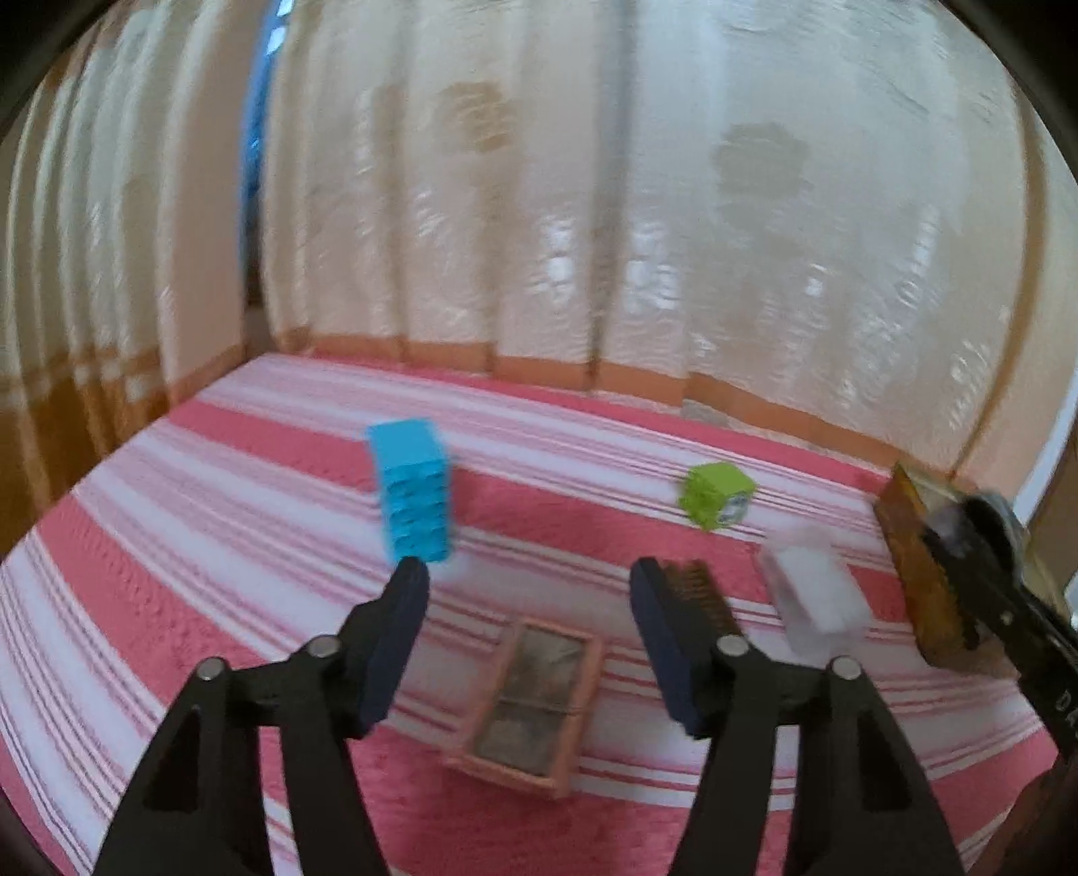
Quick check: width of the blue brick? I need it in cm. Tell me briefly.
Answer: Best guess: 3.3 centimeters.
Give an estimate of the overall length of the blue brick. I need it in cm. Tell me briefly.
Answer: I make the blue brick about 7.2 centimeters.
What's nearer the camera in this picture, the blue brick or the flat copper-coloured box? Tell me briefly.
Answer: Pretty sure it's the flat copper-coloured box.
